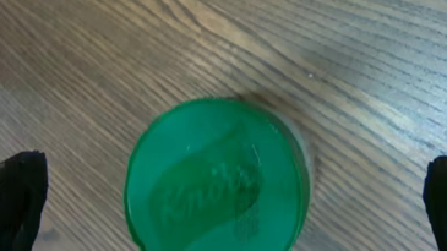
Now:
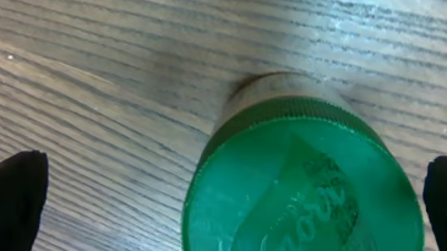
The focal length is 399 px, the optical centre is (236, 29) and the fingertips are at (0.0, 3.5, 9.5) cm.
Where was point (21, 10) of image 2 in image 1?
[329, 36]
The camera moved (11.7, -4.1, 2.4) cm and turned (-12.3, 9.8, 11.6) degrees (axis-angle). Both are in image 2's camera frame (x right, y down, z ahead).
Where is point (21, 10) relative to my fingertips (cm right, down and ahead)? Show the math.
In image 1: (329, 36)
Lens distortion: small
Corrected for the turn = (329, 36) rotated by (12.3, -9.8, -11.6) degrees = (251, -62)
Disparity in x = 251 - 21 = 230 px
Pixels from centre = 251 - 236 = 15 px
Depth = (focal length * move right - pixels from centre * move ahead) / disparity = (399 * 11.7 - 15 * 2.4) / 230 = (4668.3 - 36) / 230 = 4632.3 / 230 = 20.1 cm
Right of the camera = (x - centre x) * depth / focal length = (21 - 236) * 20.1 / 399 = -10.8 cm
Down from the camera = (y - centre y) * depth / focal length = (10 - 29) * 20.1 / 399 = -1.0 cm
Offset = (right, down, depth) - fingertips = (-10.8, -1.0, 20.1) - (0.0, 3.5, 9.5) = (-10.8, -4.5, 10.6) cm
Would the fingertips close on that exact spot? no
